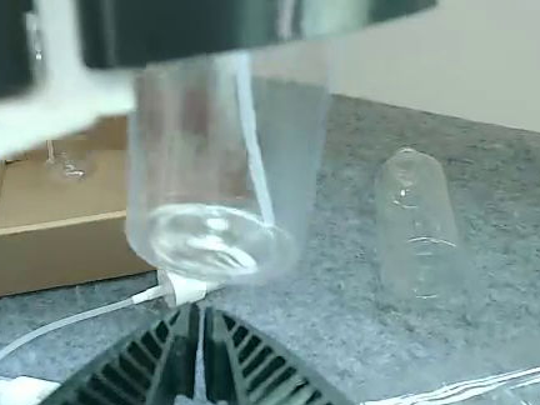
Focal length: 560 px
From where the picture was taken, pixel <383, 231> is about 32cm away.
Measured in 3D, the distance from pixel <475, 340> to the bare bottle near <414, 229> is 8cm.
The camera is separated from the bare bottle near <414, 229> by 32cm.
